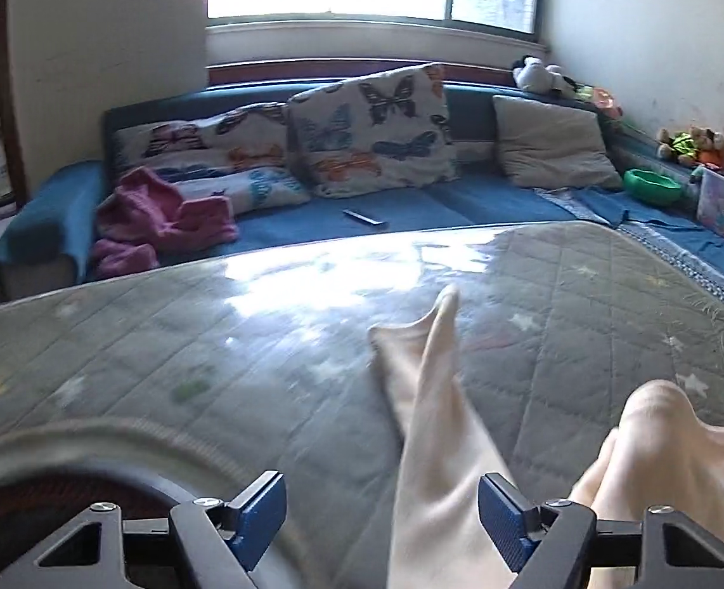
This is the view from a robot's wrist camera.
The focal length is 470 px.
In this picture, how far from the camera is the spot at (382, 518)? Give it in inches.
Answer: 8.0 in.
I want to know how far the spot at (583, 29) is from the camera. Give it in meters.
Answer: 2.299 m.
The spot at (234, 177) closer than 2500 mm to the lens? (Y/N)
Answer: Y.
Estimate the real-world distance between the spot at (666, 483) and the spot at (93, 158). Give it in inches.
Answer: 75.4 in.
